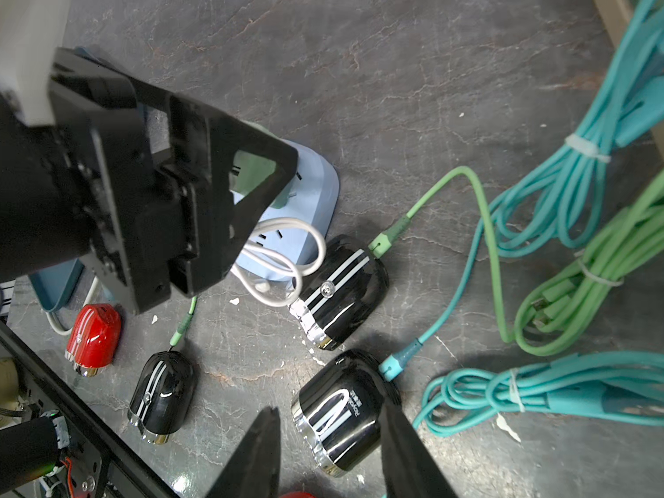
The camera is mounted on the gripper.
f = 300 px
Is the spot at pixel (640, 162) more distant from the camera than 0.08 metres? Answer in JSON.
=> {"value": true}
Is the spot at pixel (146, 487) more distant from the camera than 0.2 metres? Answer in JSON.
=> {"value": true}
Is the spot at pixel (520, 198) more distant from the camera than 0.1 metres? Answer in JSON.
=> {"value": true}
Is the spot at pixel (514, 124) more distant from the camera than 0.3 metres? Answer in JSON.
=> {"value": false}
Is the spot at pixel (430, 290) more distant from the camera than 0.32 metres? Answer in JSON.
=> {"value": false}
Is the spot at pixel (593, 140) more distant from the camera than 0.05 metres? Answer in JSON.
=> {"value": true}
